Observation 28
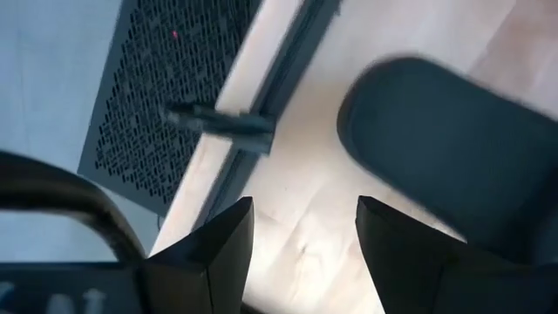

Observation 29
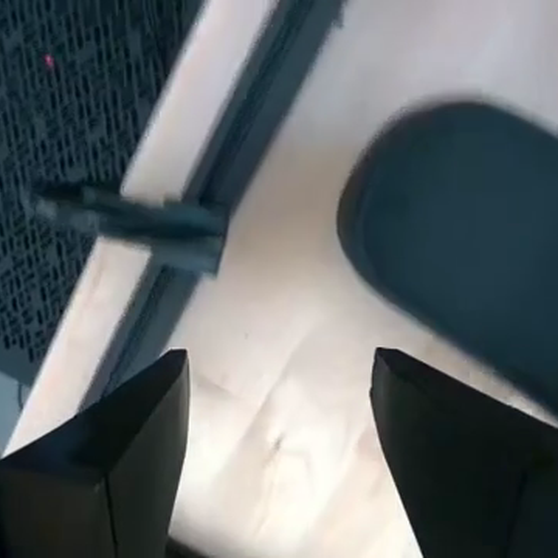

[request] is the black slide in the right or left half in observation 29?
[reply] Right.
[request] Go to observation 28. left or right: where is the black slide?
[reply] Right.
